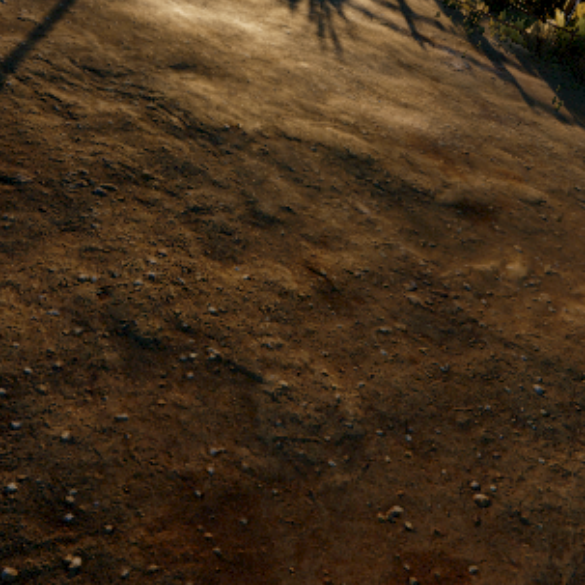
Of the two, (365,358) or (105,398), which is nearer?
(105,398)

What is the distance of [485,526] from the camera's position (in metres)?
4.18

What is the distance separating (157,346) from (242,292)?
3.35ft

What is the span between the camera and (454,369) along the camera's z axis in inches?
214

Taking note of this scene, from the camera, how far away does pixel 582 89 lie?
15.7 m

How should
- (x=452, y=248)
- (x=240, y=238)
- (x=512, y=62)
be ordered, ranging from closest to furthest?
(x=240, y=238) < (x=452, y=248) < (x=512, y=62)

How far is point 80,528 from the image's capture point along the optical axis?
3407 mm

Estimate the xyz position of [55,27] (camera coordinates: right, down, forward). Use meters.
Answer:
(-2.91, -3.22, 8.25)

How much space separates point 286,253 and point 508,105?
8455 mm

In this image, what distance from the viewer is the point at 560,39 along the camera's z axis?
16991 millimetres

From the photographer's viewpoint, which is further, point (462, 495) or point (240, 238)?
point (240, 238)

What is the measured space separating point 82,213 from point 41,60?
9.26ft

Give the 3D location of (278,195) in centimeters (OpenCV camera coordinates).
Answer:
(-13, -100, 681)

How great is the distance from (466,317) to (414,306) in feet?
1.89

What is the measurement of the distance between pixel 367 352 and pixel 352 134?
166 inches

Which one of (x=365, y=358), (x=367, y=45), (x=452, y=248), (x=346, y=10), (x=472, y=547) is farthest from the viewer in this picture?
(x=346, y=10)

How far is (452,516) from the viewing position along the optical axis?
4166 mm

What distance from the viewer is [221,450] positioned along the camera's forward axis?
4062 mm

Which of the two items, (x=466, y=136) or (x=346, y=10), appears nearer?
(x=466, y=136)

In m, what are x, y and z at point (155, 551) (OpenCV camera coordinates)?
(-0.77, 1.47, 3.40)

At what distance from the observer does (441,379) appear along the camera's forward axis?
17.3ft

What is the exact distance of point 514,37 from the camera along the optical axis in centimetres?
1710

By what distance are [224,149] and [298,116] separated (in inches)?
64.0
